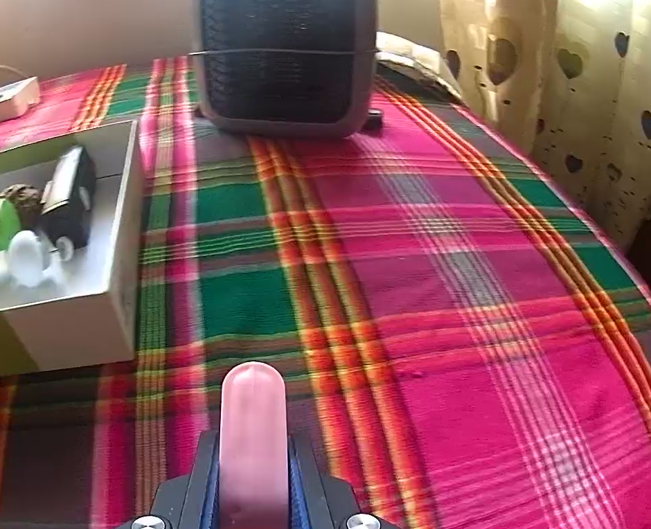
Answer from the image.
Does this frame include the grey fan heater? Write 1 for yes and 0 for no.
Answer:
1
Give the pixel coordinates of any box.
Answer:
(72,336)
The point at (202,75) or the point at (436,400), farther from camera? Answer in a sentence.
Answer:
I think the point at (202,75).
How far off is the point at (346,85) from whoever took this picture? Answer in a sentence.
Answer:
It's roughly 250 mm from the lens.
